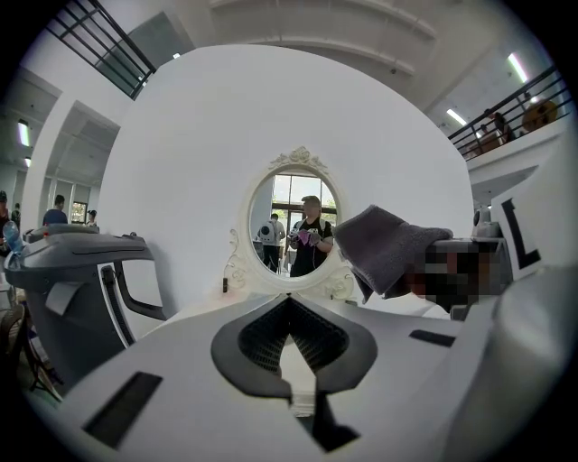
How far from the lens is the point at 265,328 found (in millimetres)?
75

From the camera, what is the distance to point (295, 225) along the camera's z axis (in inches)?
26.69

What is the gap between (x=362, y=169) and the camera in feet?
2.044

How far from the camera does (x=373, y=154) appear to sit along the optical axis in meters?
0.622

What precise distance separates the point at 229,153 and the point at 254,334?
0.814 m

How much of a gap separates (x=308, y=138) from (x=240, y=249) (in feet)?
2.189

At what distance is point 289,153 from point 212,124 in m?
0.573

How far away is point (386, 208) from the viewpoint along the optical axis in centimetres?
61.1

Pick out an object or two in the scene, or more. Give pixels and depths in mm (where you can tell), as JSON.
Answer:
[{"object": "cloth", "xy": [387, 243], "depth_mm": 120}, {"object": "mirror", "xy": [293, 217]}]

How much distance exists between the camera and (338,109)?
64.1 centimetres

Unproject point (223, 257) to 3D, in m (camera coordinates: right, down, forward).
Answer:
(-0.328, 0.138, 0.643)

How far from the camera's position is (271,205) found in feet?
2.240

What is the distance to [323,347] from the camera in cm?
6.7

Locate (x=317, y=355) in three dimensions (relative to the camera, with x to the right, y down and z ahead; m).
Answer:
(0.019, 0.083, 0.071)

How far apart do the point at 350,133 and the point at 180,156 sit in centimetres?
105.1
